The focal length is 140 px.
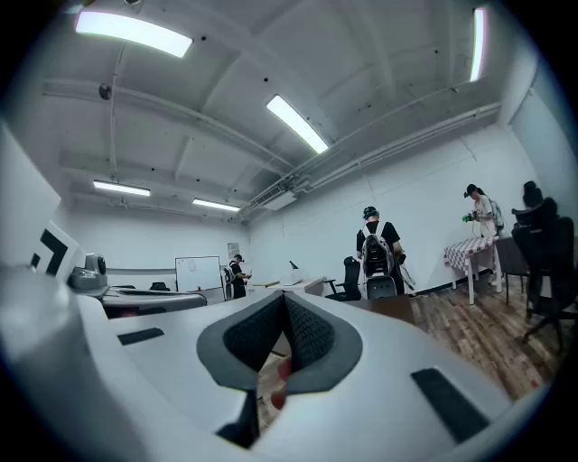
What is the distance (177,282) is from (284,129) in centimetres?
420.6

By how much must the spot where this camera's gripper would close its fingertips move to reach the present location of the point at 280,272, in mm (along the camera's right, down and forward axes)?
(-133, 1352, 3837)

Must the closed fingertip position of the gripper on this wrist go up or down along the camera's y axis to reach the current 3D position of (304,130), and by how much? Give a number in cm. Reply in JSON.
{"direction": "up", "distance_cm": 135.3}

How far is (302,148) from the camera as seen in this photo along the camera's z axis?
9.284ft

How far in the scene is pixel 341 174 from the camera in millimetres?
2651

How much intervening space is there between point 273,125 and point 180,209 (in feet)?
10.52

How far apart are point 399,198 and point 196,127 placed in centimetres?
378.2

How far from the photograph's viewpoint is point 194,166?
251.6 cm

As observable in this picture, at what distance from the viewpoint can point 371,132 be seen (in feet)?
7.71

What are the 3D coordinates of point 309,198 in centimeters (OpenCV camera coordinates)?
(65.6, -73.3, 362.4)

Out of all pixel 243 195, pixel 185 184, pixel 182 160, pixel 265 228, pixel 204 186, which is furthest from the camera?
pixel 265 228

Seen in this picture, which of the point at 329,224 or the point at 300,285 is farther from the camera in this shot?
the point at 329,224

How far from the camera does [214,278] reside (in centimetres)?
339.5

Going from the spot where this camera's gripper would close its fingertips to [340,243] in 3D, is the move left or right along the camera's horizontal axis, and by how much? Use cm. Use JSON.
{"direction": "right", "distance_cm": 123.8}

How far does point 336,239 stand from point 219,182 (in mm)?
3210

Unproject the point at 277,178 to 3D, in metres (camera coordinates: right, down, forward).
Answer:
(-0.198, -1.288, 3.559)

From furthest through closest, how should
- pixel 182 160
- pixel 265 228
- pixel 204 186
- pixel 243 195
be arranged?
pixel 265 228 > pixel 243 195 > pixel 204 186 > pixel 182 160

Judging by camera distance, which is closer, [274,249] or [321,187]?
[321,187]

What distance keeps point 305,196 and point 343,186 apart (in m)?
1.07

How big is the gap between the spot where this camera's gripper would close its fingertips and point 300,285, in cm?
264.8

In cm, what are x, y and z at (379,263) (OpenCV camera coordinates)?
(103.4, 41.6, 128.9)

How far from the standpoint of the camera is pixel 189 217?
12.344ft

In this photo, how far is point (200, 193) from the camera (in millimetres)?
2973

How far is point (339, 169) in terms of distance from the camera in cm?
248.5

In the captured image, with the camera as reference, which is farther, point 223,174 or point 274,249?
point 274,249

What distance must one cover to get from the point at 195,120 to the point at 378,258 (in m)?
3.16

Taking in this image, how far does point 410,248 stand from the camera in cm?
196.7
